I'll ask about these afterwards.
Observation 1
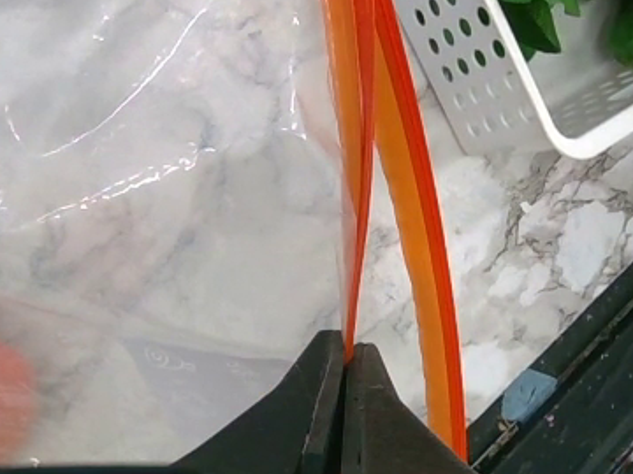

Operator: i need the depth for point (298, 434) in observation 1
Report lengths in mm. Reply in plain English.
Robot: 89 mm or so.
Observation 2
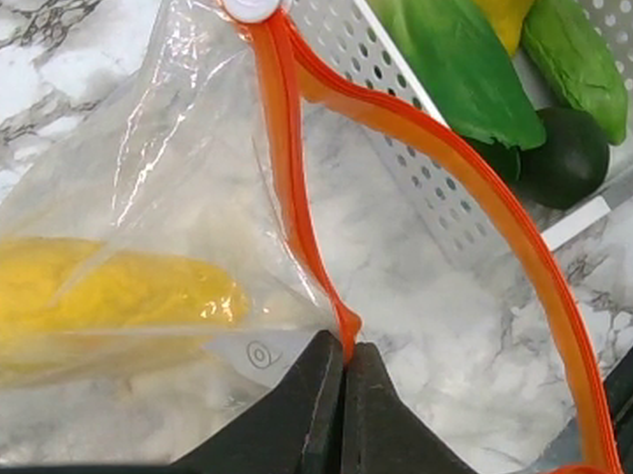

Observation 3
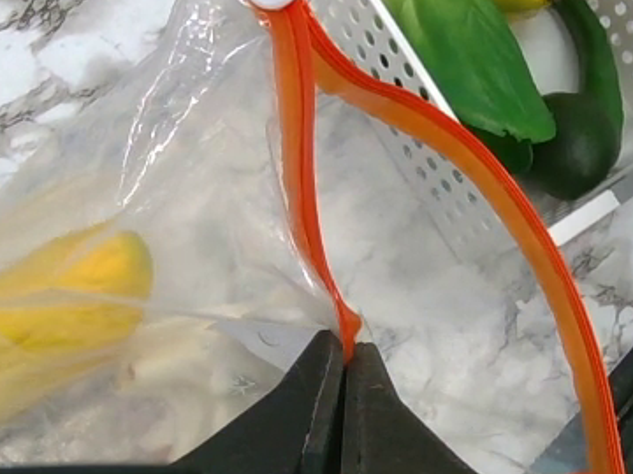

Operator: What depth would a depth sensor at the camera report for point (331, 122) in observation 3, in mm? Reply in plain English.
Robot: It's 419 mm away.
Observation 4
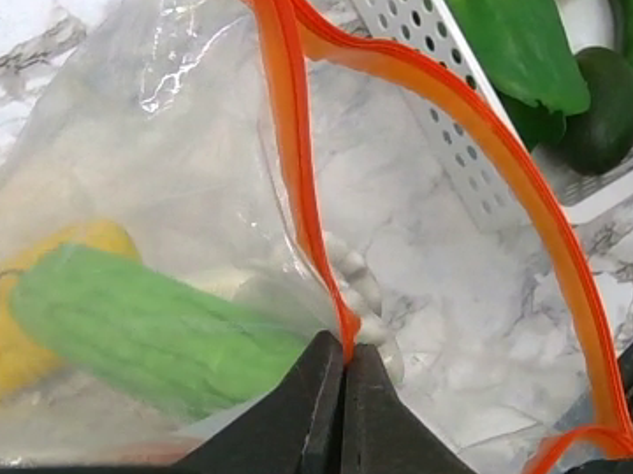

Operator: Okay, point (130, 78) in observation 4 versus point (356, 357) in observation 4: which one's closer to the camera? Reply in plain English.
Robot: Going with point (356, 357) in observation 4.
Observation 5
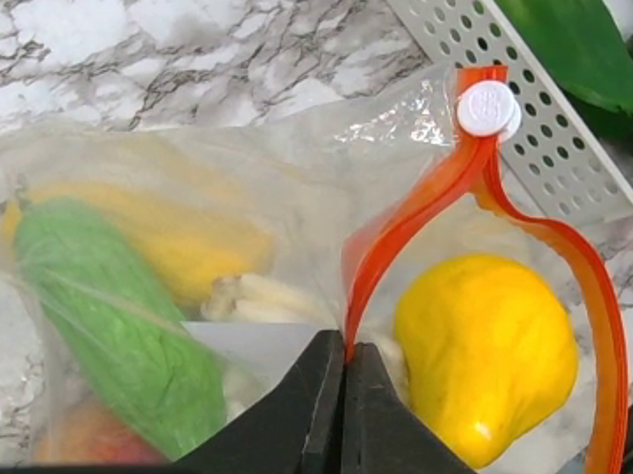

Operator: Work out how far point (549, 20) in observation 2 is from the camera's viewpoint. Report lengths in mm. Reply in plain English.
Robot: Close to 443 mm.
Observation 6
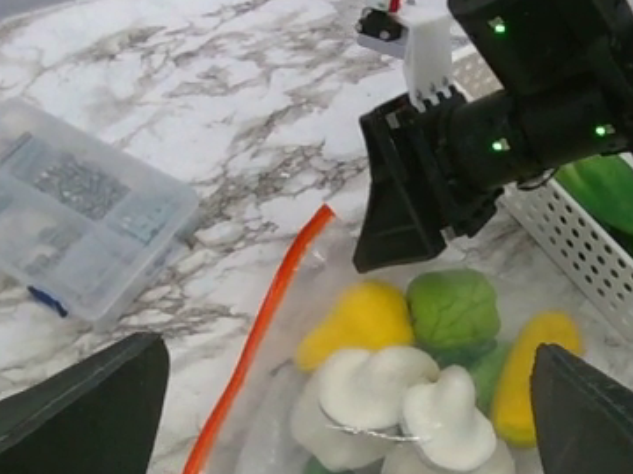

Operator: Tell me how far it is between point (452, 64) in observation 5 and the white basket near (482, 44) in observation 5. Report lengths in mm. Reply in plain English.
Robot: I get 33 mm.
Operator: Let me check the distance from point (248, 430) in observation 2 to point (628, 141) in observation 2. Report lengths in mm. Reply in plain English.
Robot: The distance is about 468 mm.
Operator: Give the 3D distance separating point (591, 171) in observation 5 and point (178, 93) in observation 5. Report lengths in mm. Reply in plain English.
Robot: 226 mm
